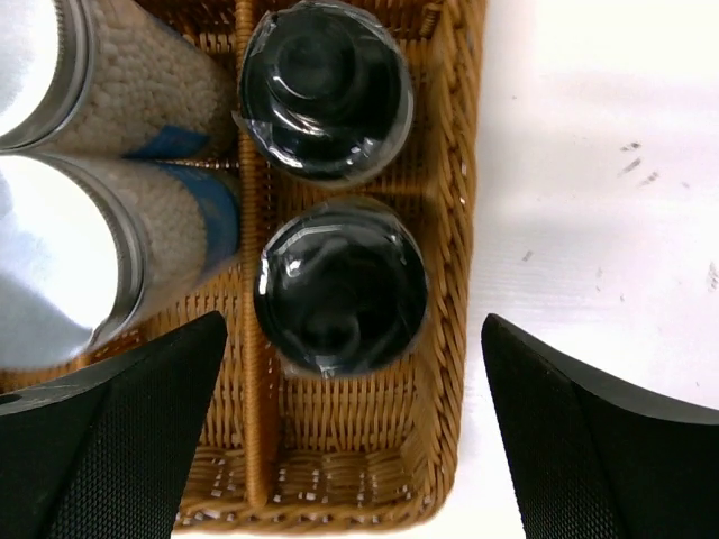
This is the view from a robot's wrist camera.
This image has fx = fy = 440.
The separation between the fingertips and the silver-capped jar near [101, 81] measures 10.2 cm.
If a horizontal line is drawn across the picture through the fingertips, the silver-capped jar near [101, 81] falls above it.
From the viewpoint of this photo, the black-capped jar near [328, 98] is 12.3 cm away.
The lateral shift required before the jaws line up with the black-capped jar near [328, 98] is 0.6 cm to the left.
